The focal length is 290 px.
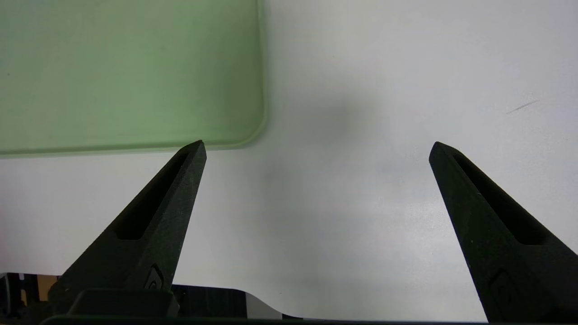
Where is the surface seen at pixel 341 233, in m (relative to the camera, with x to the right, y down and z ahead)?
(0.045, 0.062, 0.264)

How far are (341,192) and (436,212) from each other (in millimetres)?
80

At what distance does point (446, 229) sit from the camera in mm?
245

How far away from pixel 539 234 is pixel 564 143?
205mm

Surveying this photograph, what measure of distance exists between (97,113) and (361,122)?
0.265 metres

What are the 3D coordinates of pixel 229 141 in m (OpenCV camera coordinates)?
(-0.058, -0.022, 0.274)

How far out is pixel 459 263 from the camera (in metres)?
0.246

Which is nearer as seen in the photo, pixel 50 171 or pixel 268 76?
pixel 268 76

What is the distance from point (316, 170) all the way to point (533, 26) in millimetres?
196

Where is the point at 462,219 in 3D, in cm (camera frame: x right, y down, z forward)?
(5.6, 1.8, 9.6)

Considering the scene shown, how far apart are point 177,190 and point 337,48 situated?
200 millimetres

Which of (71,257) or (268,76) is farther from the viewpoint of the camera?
(71,257)

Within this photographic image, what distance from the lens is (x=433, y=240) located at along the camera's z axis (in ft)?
0.814

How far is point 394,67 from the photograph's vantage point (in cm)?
23.8

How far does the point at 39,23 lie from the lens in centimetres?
29.9

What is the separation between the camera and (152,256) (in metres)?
0.074

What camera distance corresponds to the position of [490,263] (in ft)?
0.262

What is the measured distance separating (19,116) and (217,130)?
23.6 centimetres

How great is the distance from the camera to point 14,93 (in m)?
0.317

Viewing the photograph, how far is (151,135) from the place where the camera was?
0.290m
